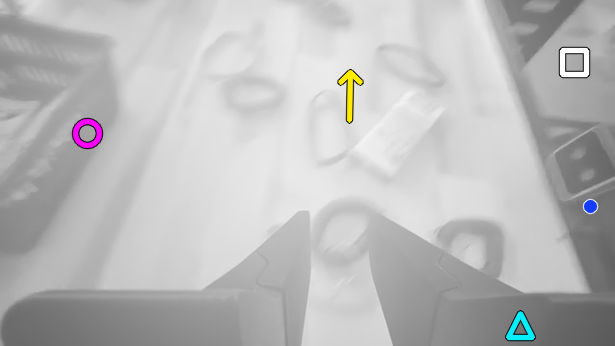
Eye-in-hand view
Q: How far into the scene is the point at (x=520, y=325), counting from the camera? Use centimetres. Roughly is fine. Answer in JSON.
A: {"result_cm": 4}
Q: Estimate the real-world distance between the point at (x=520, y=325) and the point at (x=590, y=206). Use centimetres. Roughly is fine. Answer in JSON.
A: {"result_cm": 26}
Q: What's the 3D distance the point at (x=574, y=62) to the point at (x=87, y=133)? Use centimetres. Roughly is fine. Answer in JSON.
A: {"result_cm": 246}
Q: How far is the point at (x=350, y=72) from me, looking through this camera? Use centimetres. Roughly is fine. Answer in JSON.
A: {"result_cm": 30}
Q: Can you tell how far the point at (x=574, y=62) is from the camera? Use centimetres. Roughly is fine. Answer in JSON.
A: {"result_cm": 183}
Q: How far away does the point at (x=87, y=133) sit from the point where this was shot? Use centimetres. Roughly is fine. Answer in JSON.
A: {"result_cm": 21}
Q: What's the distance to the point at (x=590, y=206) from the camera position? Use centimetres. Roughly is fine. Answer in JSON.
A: {"result_cm": 22}
